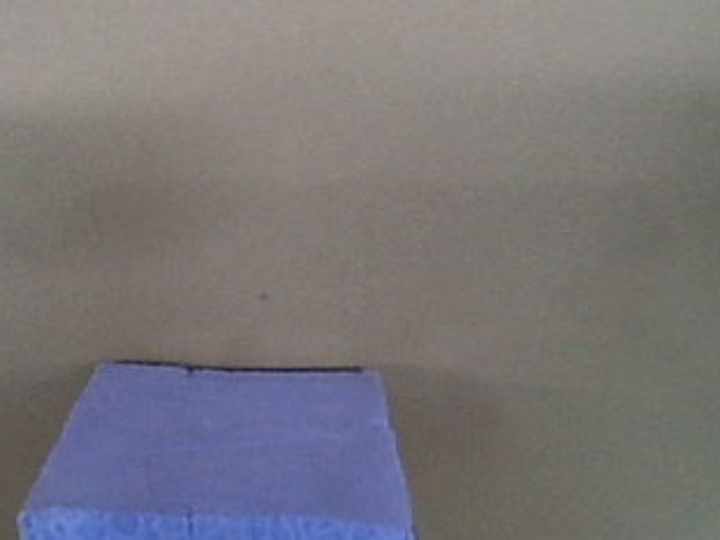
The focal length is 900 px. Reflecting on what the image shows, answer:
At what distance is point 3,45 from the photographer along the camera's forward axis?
0.536ft

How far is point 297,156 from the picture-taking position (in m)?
0.179

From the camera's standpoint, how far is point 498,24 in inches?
6.82

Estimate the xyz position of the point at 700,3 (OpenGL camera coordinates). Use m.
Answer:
(0.065, 0.052, -0.178)

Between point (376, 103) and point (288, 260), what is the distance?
0.123 feet

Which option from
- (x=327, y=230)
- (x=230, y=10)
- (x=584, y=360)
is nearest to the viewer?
(x=230, y=10)

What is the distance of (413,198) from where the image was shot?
0.185 meters

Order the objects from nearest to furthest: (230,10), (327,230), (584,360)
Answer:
(230,10), (327,230), (584,360)

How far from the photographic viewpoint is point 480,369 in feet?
0.671

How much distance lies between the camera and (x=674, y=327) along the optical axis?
20.7cm

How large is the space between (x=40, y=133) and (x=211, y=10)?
0.041 m

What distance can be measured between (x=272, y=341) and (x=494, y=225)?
0.175ft

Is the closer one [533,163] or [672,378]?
[533,163]

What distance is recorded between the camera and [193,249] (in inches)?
7.25

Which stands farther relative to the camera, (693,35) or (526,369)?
(526,369)

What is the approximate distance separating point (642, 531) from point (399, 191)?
0.111 metres

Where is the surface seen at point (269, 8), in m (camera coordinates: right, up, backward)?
(-0.017, 0.049, -0.166)

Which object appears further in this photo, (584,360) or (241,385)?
(584,360)

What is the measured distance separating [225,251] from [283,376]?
0.030 m

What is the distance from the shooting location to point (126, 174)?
17.6 cm

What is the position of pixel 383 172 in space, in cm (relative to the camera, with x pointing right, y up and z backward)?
(0.4, 2.0, -18.2)

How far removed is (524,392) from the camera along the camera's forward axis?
20.8 cm

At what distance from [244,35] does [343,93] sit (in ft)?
0.073
